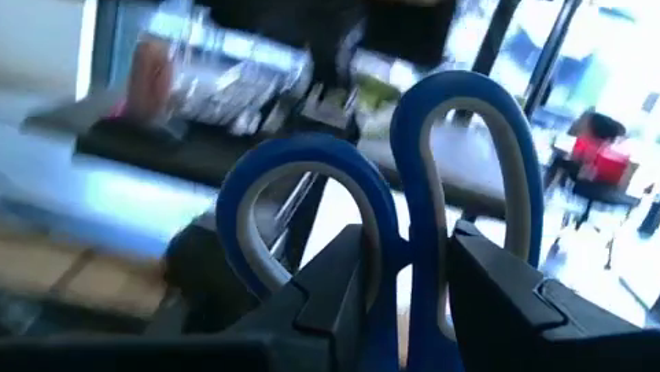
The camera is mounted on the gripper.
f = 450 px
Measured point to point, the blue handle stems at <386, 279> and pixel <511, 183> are 0.04 meters apart.
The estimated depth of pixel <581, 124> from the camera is 2.76 meters.
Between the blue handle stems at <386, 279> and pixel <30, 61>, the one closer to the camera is the blue handle stems at <386, 279>.
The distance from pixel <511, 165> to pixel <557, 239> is 3.65 meters.
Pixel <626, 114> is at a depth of 3.24 meters.
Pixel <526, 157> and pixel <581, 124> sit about 3.12 meters from each other.
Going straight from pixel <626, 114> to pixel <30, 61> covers 4.30 meters.
